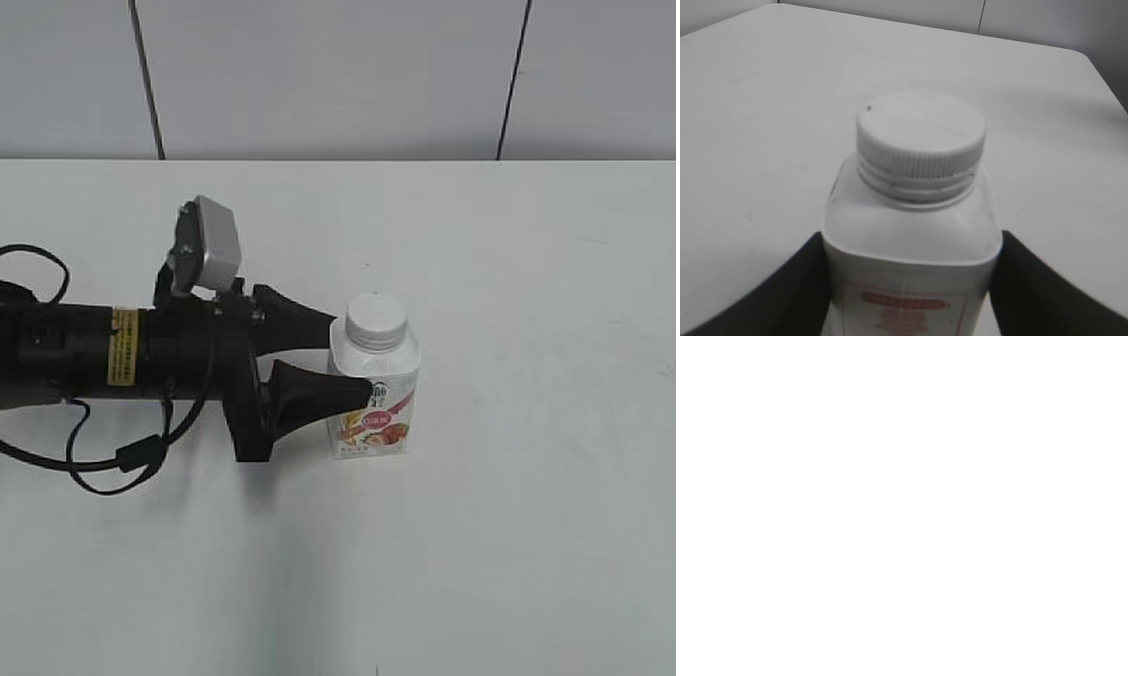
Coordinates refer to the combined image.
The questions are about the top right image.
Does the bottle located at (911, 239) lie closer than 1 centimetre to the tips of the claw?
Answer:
nope
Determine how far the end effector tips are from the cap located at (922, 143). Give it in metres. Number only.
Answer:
0.046
